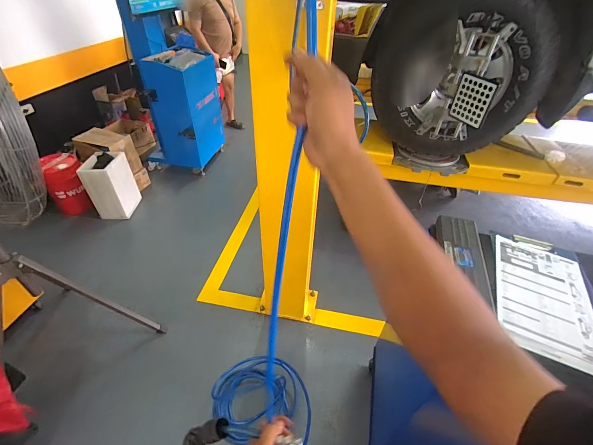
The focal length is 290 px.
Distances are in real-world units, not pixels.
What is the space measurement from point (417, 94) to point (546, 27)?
1.588 ft

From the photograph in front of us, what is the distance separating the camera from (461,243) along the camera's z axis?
0.80 m

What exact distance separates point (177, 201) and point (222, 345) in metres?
1.52

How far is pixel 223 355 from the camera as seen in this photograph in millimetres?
1677

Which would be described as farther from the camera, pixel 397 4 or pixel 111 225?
pixel 111 225

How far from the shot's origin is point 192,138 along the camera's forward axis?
2.49 m

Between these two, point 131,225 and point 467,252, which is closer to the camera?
point 467,252

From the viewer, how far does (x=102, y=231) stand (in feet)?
7.11

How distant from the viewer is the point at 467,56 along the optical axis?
1187mm

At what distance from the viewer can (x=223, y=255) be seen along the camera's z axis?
2083 millimetres

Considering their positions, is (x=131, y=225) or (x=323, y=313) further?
(x=131, y=225)

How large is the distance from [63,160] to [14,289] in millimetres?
1027

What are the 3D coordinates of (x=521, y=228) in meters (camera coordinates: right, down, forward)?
(1.793, 0.049, 2.314)

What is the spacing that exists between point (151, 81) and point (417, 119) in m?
1.99

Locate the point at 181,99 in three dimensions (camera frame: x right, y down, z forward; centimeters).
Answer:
(-90.6, -96.9, 228.9)

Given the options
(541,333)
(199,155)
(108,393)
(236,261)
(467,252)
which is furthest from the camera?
(199,155)

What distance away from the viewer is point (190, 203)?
277.4 centimetres

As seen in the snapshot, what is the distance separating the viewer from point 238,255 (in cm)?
204.8

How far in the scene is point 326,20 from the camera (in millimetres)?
753

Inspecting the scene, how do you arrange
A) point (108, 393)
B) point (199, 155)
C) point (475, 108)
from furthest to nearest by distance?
point (199, 155) → point (108, 393) → point (475, 108)

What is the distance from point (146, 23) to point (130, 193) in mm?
1252

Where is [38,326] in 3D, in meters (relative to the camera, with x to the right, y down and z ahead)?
(-1.414, 0.571, 1.590)

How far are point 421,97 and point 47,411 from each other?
229.1 cm
